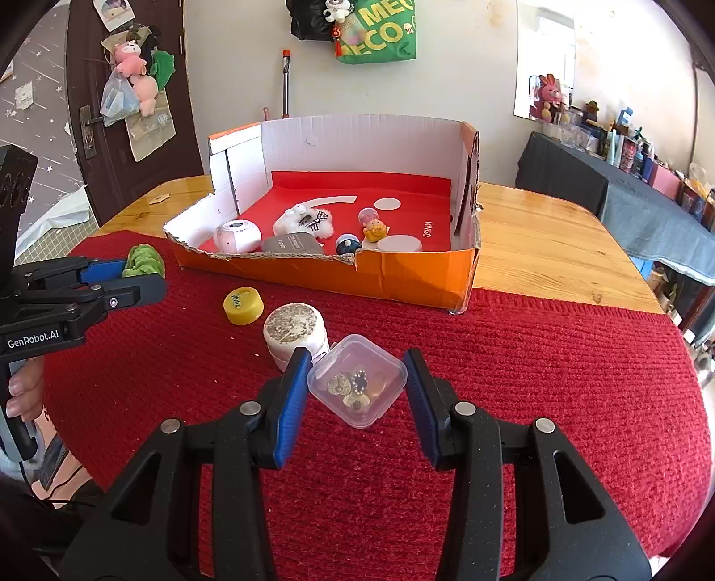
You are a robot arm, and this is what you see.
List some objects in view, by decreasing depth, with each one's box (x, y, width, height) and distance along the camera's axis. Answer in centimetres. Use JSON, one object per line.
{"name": "pink plush toy", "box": [530, 73, 33, 50], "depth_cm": 76.0}
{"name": "orange cardboard box", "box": [164, 115, 317, 197], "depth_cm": 32.8}
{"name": "white plush toy", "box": [273, 204, 61, 35], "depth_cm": 26.7}
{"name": "yellow flower toy", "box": [363, 219, 26, 24], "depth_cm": 24.6}
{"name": "white cylindrical container", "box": [214, 219, 47, 35], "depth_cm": 22.9}
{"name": "white cylindrical container", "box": [377, 235, 46, 18], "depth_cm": 22.6}
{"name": "dark blue ball", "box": [336, 239, 26, 16], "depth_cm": 21.9}
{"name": "yellow bottle cap", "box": [223, 287, 41, 38], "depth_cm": 18.5}
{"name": "white cylindrical container", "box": [263, 303, 66, 68], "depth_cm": 14.6}

